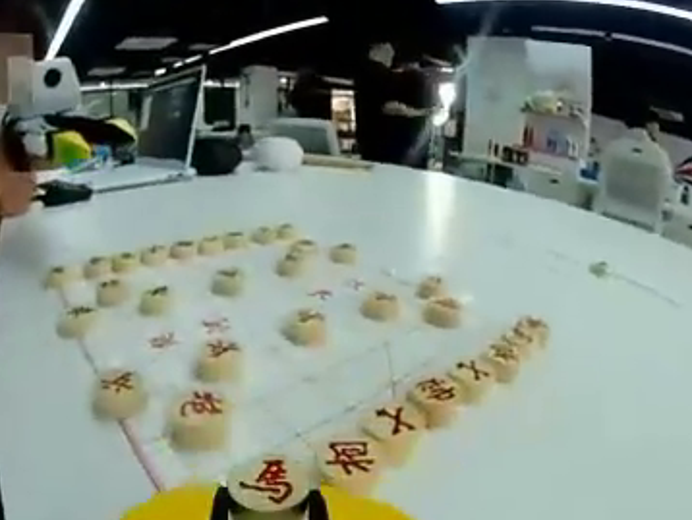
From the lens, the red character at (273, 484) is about 10.2 centimeters away.
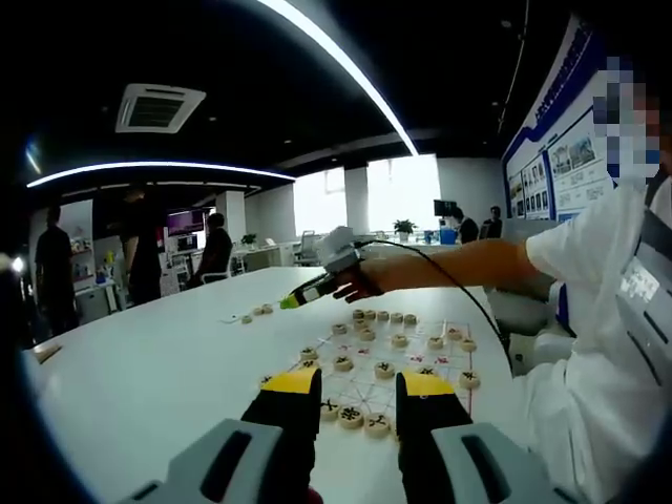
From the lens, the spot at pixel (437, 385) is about 9.0 centimeters away.
